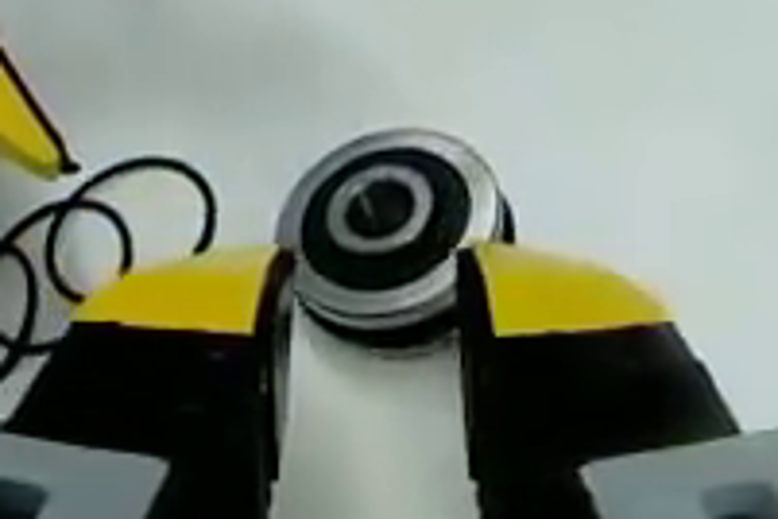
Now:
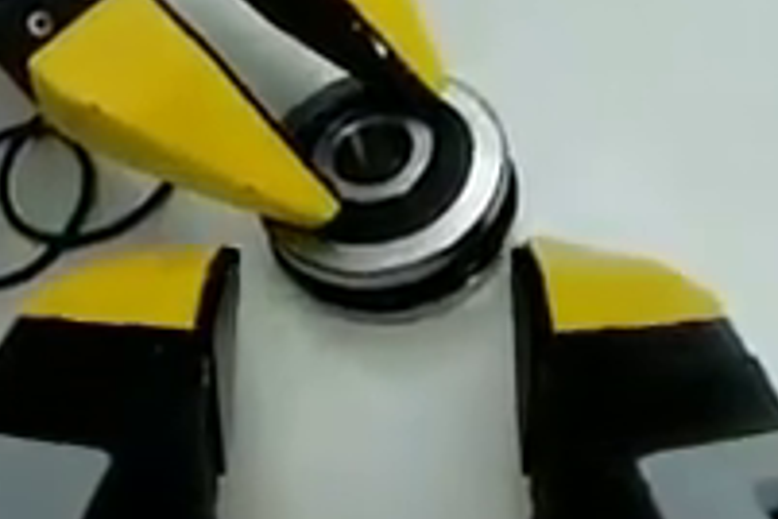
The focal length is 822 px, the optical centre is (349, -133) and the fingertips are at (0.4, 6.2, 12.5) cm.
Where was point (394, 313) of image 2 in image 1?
[408, 349]
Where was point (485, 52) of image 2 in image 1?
[475, 100]
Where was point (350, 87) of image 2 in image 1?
[357, 149]
